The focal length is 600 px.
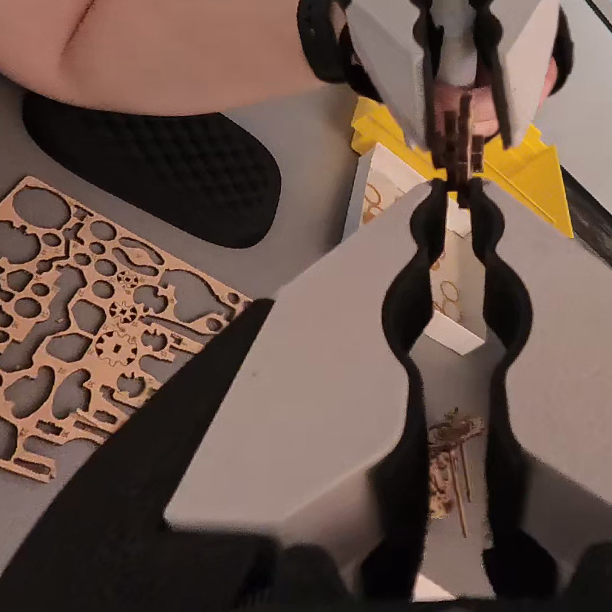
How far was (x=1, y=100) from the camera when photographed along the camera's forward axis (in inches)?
17.32

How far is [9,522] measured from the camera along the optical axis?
1.119 ft

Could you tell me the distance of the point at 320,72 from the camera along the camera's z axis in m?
0.343

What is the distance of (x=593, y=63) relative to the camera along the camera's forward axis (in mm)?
2779

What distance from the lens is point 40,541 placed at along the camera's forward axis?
75 millimetres

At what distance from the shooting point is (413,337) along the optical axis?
0.107m

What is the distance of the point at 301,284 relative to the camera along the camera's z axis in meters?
0.102

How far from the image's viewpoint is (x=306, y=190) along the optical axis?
1.906 ft

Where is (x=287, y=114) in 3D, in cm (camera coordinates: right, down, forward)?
(-1.4, -20.2, 62.0)

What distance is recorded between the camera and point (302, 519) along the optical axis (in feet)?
0.229
